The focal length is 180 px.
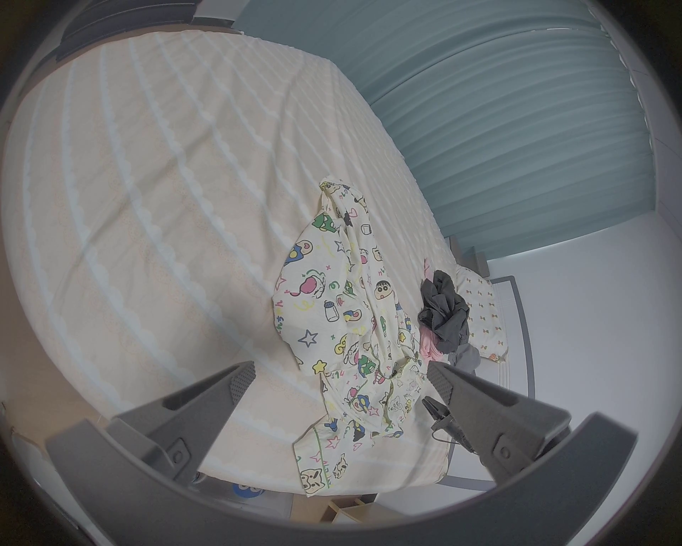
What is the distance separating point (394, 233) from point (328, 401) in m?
0.513

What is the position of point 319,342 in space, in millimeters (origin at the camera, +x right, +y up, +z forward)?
(-28, -94, 240)

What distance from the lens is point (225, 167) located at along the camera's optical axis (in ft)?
0.742

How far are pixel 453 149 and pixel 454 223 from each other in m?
0.624

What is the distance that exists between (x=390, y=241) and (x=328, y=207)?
260 millimetres

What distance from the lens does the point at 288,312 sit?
22.8 centimetres

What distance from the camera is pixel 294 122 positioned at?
0.357 meters

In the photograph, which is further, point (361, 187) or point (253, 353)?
point (361, 187)

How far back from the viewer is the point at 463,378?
62mm

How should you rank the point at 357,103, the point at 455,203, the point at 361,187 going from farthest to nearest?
the point at 455,203, the point at 357,103, the point at 361,187

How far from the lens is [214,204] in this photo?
21.0 cm

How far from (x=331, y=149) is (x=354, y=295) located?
0.392m

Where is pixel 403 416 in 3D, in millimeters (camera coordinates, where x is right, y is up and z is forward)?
(161, -362, 378)

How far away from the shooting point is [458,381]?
0.211 ft

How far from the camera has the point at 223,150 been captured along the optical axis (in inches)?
8.91

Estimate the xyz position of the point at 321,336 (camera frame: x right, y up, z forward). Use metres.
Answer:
(-0.025, -0.086, 0.244)

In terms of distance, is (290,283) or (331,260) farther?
(331,260)

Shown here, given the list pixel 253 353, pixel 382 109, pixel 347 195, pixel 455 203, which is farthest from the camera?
pixel 455 203

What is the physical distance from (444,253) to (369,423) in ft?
3.520

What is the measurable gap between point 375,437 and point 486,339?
3.158 feet

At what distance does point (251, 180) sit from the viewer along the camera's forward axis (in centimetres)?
25.4

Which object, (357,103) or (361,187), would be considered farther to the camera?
(357,103)

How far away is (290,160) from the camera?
324 mm
